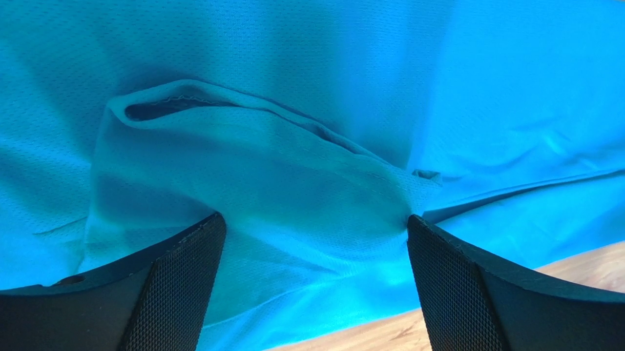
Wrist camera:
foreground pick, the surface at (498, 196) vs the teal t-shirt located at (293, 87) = teal t-shirt located at (293, 87)
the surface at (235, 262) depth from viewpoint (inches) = 6.5
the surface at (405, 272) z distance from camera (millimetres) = 222
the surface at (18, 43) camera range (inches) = 3.7
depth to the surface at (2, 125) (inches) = 4.1
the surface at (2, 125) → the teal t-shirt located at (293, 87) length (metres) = 0.100
